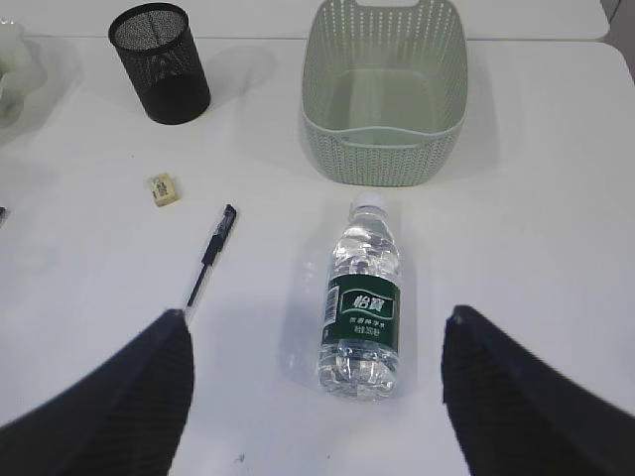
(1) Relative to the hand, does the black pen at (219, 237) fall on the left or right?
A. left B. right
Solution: A
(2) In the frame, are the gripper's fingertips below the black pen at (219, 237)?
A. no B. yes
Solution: B
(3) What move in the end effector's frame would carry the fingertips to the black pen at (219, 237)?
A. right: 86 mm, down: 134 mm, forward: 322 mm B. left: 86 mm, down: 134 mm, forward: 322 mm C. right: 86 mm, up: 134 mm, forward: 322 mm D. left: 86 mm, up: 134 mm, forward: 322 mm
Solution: B
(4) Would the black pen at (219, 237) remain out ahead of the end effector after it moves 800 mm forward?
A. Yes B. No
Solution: B
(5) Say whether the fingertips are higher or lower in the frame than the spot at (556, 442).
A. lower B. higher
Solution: B
